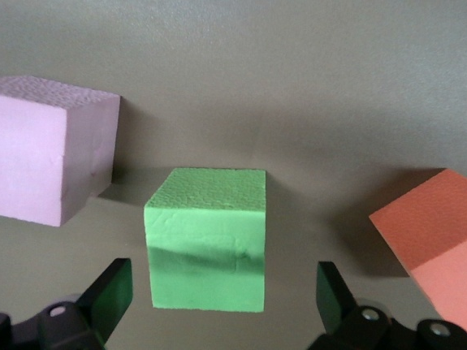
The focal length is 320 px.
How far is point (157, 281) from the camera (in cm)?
16.5
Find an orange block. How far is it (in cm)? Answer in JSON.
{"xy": [441, 228], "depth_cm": 17.0}
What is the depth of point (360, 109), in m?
0.195
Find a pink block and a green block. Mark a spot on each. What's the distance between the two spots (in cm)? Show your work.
Pink block: pixel (49, 130), depth ≈ 14.3 cm
Green block: pixel (205, 218), depth ≈ 15.5 cm
Offset across the image ≈ 8.2 cm
Depth offset = 15.5 - 14.3 = 1.2 cm
Distance = sqrt(offset across the image^2 + depth offset^2) = sqrt(8.2^2 + 1.2^2) = 8.3 cm
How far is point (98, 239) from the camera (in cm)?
22.7
